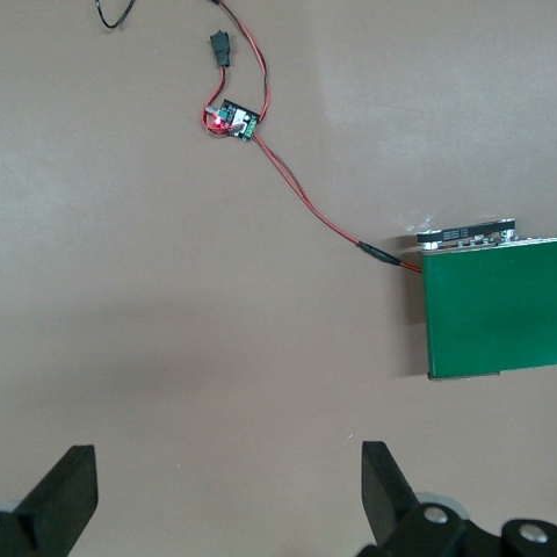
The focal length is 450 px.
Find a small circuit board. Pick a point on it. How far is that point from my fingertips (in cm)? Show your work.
Where the fingertips would meet: at (231, 453), depth ≈ 16.4 cm
Small circuit board: at (234, 115), depth ≈ 54.8 cm
Forward = object depth − fingertip depth = 54.8 − 16.4 = 38.4 cm
Right of the fingertips ≈ -2.0 cm
Down from the fingertips ≈ -26.7 cm
Total distance = √(forward² + right² + down²) = √(38.4² + (-2.0)² + (-26.7)²) = 46.8 cm
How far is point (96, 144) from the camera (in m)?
0.571
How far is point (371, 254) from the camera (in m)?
0.582
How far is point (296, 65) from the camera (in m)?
0.546
